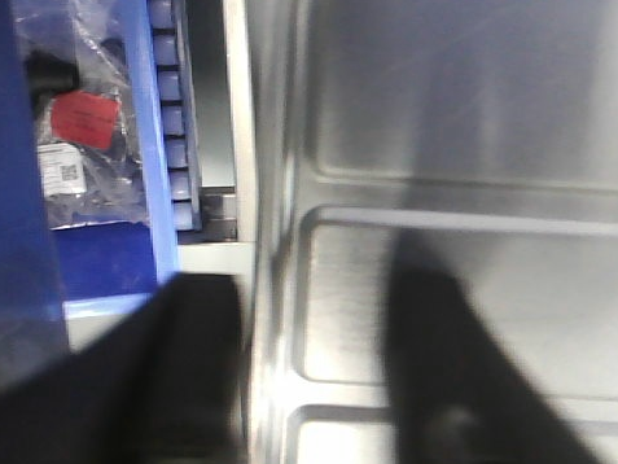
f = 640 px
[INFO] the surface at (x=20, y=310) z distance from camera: 4.5 inches
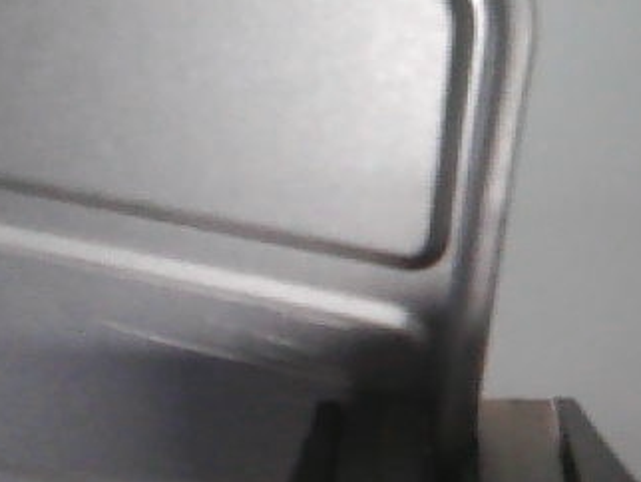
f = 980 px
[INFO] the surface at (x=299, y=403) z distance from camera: 5.0 inches
